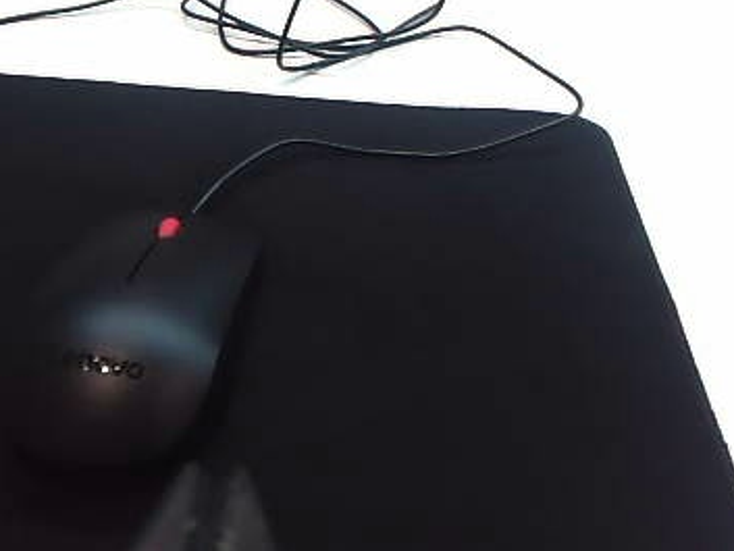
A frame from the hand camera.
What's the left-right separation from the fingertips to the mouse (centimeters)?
4.4 left
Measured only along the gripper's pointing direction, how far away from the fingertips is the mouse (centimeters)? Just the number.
12.1
